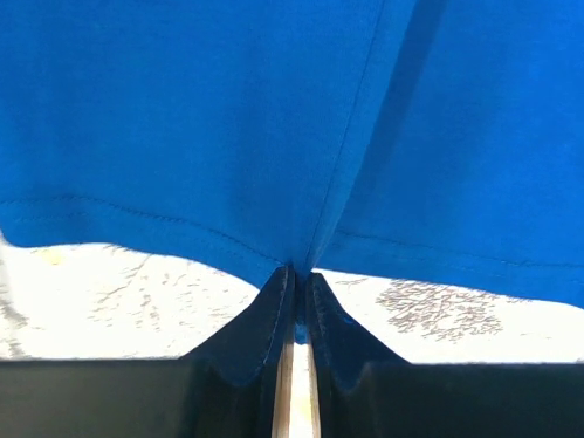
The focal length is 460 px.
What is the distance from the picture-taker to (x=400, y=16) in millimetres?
122

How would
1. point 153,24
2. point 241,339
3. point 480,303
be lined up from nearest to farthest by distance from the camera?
point 241,339 → point 153,24 → point 480,303

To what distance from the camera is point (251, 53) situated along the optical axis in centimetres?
13.3

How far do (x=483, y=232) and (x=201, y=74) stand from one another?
11.1 centimetres

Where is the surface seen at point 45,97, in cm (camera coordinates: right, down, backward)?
(-7.8, -3.8, -14.7)

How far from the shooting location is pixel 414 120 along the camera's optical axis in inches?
5.56

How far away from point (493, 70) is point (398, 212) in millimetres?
55

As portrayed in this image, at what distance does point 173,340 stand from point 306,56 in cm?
15.2

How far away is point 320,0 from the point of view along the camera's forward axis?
0.121m

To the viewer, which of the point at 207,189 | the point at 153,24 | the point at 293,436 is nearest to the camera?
the point at 153,24

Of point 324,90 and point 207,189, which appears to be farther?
point 207,189

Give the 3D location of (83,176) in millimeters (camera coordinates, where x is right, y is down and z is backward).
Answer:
(-74, -15, -165)

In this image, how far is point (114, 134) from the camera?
6.04 inches

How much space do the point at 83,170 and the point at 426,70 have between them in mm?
120

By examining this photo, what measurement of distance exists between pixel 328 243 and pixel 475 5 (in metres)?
0.089

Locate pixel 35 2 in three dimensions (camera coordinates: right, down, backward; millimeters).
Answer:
(-71, -60, -129)

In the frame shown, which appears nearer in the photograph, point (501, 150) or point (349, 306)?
point (501, 150)

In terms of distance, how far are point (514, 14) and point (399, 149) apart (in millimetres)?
49

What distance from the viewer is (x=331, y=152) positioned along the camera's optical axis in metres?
0.148

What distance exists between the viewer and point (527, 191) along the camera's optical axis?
153mm

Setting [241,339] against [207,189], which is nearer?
[241,339]

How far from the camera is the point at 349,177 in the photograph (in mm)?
153

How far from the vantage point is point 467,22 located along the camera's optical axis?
0.402 feet
